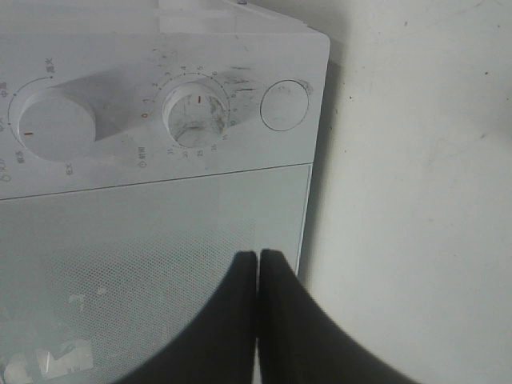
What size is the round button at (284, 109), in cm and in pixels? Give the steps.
Physical size ≈ 3.4 cm
Opposite edges: (284, 81), (284, 130)
Apparent size = 130 − 81 = 49 px
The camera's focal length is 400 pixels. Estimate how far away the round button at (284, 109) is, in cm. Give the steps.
Depth = focal length × physical size ÷ apparent size = 400 × 3.4 ÷ 49 = 27.8 cm
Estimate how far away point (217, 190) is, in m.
0.283
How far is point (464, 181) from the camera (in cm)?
19.5
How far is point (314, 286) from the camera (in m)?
0.366
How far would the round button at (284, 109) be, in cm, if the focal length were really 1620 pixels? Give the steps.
Depth = focal length × physical size ÷ apparent size = 1620 × 3.4 ÷ 49 = 112.4 cm
